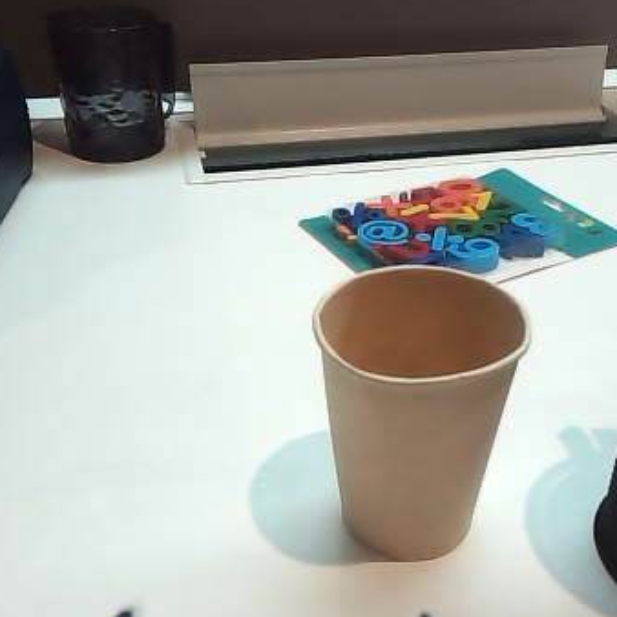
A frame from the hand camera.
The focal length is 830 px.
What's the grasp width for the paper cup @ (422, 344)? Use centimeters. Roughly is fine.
6 cm
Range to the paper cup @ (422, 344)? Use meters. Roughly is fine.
0.33 m
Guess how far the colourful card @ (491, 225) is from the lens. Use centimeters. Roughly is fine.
53 cm
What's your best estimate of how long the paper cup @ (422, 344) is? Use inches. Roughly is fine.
4 in
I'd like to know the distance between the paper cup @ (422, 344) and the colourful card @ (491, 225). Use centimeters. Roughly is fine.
22 cm
